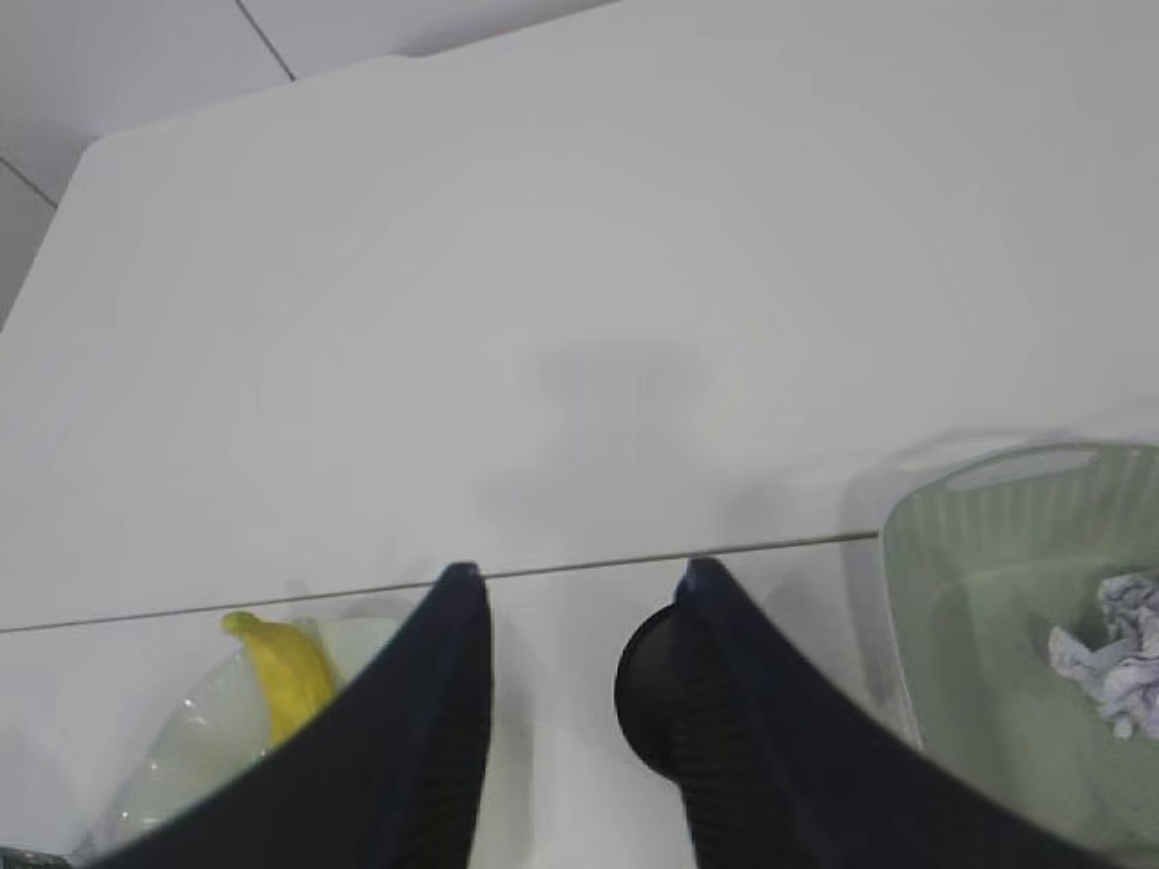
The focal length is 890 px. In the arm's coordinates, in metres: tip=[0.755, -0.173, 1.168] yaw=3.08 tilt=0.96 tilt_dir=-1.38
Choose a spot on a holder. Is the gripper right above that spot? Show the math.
Holder: at (649, 688)
Spot straight below the gripper: (822, 792)
Gap right in the image ~ -0.073 m
Gap up in the image ~ 0.045 m
Image right, in the arm's axes = (cos(yaw), sin(yaw)) = (cos(3.08), sin(3.08)) = (-0.998, 0.062)
Image up, in the arm's axes = (-sin(yaw), cos(yaw)) = (-0.062, -0.998)
Move = gap right * image right + gap up * image up = -0.073 * (-0.998, 0.062) + 0.045 * (-0.062, -0.998) = (0.070, -0.049) m
Target = tip + move = (0.755, -0.173) + (0.070, -0.049) = (0.825, -0.222) m
Length of the move = sqrt(0.070**2 + (-0.049)**2) = 0.085 m
Lined up (within 0.02 m)? 0.085 >= 0.02, so no
